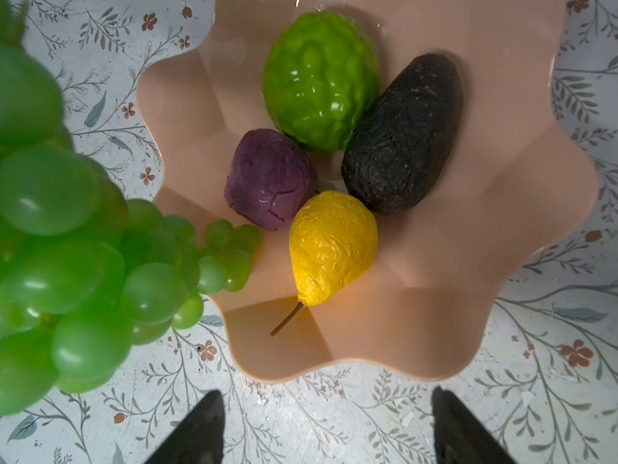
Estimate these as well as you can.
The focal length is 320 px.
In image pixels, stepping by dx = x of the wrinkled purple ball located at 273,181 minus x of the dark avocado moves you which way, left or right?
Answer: left
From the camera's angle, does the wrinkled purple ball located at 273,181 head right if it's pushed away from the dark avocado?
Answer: no
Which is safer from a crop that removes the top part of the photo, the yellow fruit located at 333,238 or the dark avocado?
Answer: the yellow fruit
